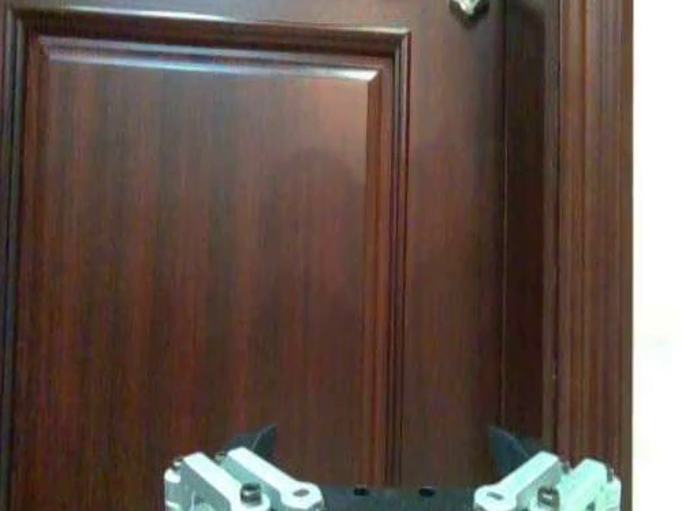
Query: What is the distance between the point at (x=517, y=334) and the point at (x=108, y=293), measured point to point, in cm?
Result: Somewhere around 43.9 centimeters.
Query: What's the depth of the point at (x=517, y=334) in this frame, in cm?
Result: It's about 45.2 centimeters away.
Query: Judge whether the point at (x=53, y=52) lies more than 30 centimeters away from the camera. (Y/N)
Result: Y
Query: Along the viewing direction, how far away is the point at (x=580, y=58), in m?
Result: I'd estimate 0.402 meters.
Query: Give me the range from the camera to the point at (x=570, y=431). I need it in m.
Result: About 0.374 meters.
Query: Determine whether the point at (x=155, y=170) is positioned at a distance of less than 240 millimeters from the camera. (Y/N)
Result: N
